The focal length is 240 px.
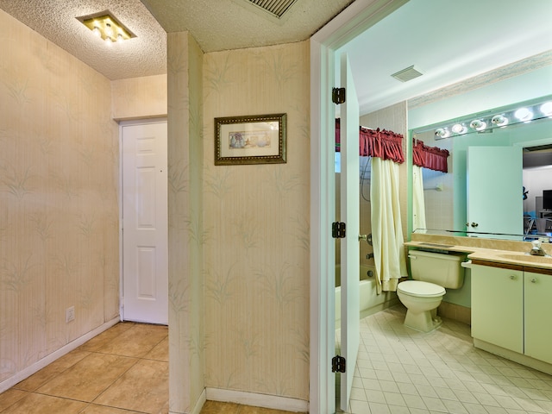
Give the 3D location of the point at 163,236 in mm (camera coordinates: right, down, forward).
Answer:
(-1158, 306, 2461)

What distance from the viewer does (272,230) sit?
1.45 meters

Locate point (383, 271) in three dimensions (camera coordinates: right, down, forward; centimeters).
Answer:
(116, 69, 258)

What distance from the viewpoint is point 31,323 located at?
5.77 ft

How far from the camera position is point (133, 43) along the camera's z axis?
6.21 ft

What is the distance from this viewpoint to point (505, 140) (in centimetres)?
221

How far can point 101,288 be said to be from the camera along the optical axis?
7.72 ft

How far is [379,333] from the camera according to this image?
2.31 metres

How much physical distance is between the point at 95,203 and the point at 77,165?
385 mm

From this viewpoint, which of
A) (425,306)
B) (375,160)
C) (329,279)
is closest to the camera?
(329,279)

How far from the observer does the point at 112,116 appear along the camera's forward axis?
8.13 feet

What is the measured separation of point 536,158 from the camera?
79.5 inches

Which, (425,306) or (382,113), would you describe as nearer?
(425,306)

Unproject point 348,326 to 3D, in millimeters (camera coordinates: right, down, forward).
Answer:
(433, 710, 1421)

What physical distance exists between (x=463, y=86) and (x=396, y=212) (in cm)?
143

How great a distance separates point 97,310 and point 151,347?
0.71 m

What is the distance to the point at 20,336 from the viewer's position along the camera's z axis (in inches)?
66.4

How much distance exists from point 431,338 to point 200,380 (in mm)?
2043

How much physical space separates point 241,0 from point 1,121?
70.4 inches

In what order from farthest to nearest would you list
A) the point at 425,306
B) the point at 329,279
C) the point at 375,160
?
the point at 375,160
the point at 425,306
the point at 329,279

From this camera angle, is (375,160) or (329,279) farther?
(375,160)

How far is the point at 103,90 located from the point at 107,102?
111 mm

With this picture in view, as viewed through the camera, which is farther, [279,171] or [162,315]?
[162,315]
